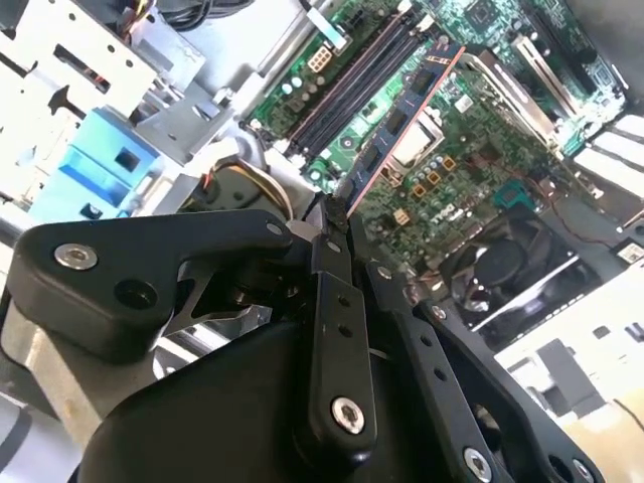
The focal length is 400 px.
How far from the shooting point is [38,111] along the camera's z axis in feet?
0.691

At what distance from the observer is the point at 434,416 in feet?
0.229

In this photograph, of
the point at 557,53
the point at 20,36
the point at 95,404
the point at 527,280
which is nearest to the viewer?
the point at 95,404

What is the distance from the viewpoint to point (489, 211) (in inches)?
15.63

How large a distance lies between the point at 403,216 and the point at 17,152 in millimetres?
304

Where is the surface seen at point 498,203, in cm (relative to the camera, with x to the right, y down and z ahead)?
(17.4, -3.6, 38.9)

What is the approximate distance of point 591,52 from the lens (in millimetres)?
326

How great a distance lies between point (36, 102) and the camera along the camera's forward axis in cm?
20.7

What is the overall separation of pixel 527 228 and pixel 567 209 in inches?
1.96

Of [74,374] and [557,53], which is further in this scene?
[557,53]

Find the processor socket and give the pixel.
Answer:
(415,136)

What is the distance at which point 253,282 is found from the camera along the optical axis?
10.8cm

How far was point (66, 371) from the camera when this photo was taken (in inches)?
2.46

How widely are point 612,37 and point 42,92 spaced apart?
15.29 inches

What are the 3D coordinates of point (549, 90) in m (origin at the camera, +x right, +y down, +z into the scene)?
(0.194, -0.128, 0.333)

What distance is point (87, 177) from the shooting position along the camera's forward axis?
0.740ft

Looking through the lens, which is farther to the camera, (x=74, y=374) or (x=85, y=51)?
(x=85, y=51)

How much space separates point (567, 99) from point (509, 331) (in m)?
0.207
